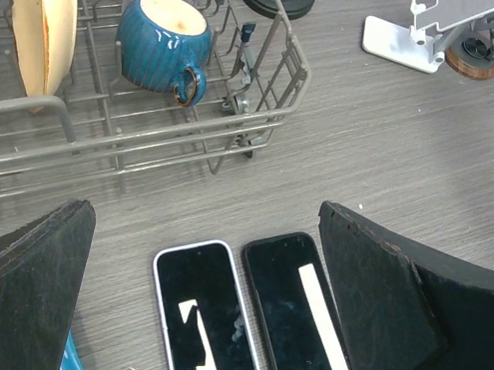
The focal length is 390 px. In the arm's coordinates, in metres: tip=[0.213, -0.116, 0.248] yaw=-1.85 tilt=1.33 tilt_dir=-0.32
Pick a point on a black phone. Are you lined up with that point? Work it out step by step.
Black phone: pixel (210, 350)
Spot straight below the gripper: (167, 290)
Offset right in the image ≈ 0.039 m
Offset up in the image ≈ -0.049 m
Image right, in the arm's axes = (cos(yaw), sin(yaw)) = (cos(-1.85), sin(-1.85)) = (-0.276, -0.961)
Image up, in the arm's axes = (-sin(yaw), cos(yaw)) = (0.961, -0.276)
Move = offset right * image right + offset up * image up = 0.039 * (-0.276, -0.961) + (-0.049) * (0.961, -0.276) = (-0.058, -0.024) m
New position = tip + move = (0.213, -0.116) + (-0.058, -0.024) = (0.155, -0.140) m
Distance to move = sqrt((-0.058)^2 + (-0.024)^2) = 0.063 m
Lined up (within 0.02 m)? 0.063 >= 0.02, so no
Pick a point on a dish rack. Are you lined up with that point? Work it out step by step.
Dish rack: pixel (70, 141)
Spot straight below the gripper: (167, 290)
Offset right in the image ≈ -0.071 m
Offset up in the image ≈ 0.065 m
Image right, in the arm's axes = (cos(yaw), sin(yaw)) = (cos(-1.85), sin(-1.85)) = (-0.276, -0.961)
Image up, in the arm's axes = (-sin(yaw), cos(yaw)) = (0.961, -0.276)
Move = offset right * image right + offset up * image up = -0.071 * (-0.276, -0.961) + 0.065 * (0.961, -0.276) = (0.082, 0.050) m
New position = tip + move = (0.213, -0.116) + (0.082, 0.050) = (0.295, -0.066) m
Distance to move = sqrt(0.082^2 + 0.050^2) = 0.096 m
Lined up (within 0.02 m)? 0.096 >= 0.02, so no
